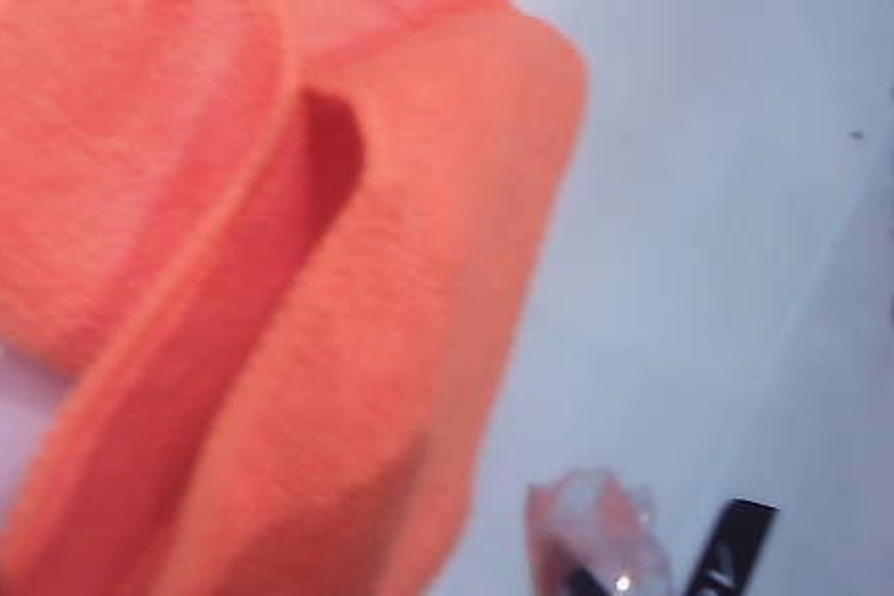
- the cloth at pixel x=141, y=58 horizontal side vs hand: Left
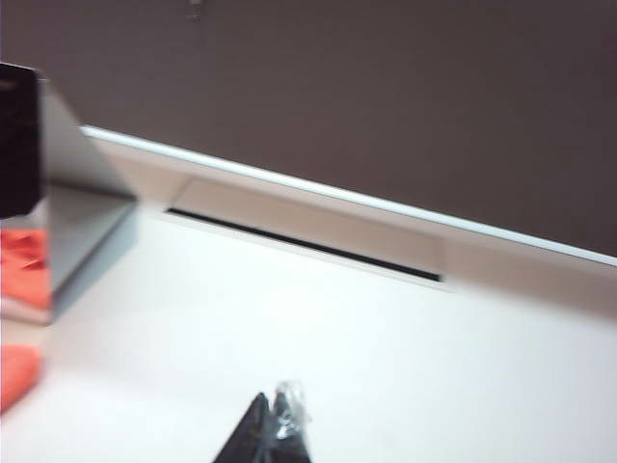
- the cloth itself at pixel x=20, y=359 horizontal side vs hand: Left
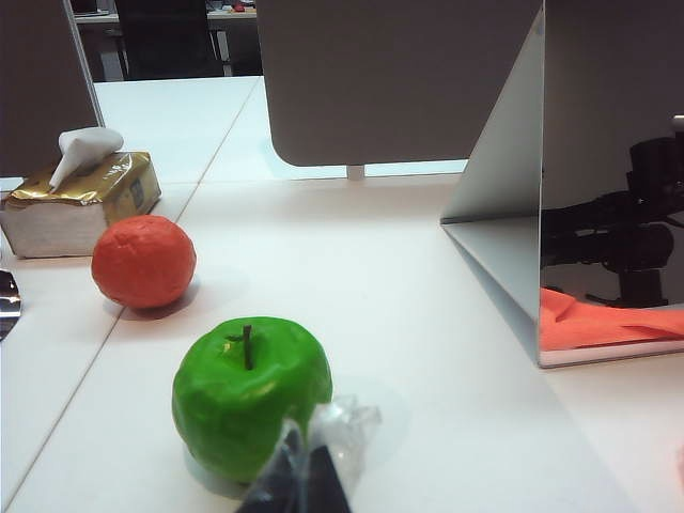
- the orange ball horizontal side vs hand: Left
